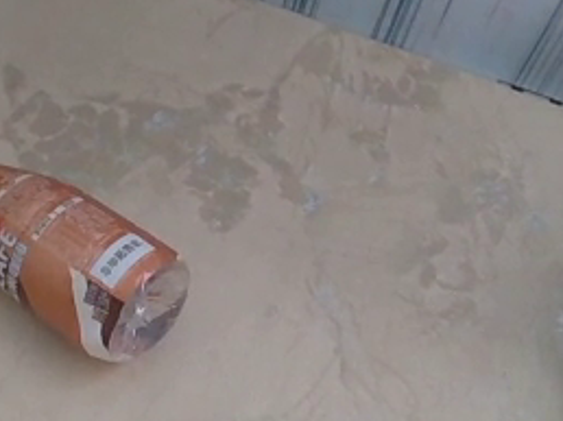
[request] How much distance separates the camera from the brown bottle @ <51, 245>? Tell me briefly.
[reply] I'd estimate 35.9 centimeters.
[request] From where the camera is, is point <90, 14> the more distant one compared to point <162, 319>?
[reply] yes
[request] Now find how far point <232, 245> is from the brown bottle @ <51, 245>. Tell me briefly.
[reply] I get 12.4 centimeters.
[request] Measure how much further back point <461, 114> is relative to point <60, 286>. Tell me briefly.
[reply] I'd say 23.3 centimeters.
